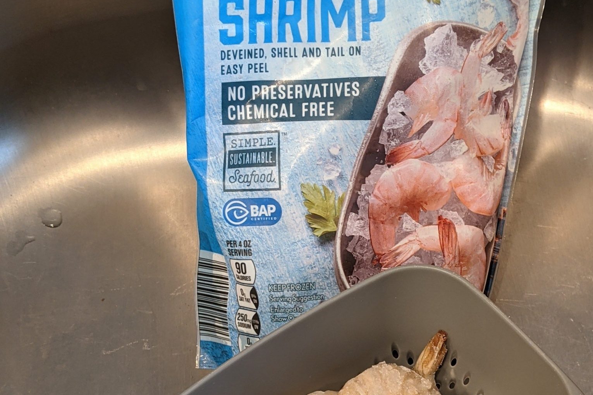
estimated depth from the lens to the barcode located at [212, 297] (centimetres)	43
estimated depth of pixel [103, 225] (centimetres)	50
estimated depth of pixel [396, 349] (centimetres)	40
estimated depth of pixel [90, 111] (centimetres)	50
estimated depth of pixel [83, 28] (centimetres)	48
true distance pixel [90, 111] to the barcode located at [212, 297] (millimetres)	142
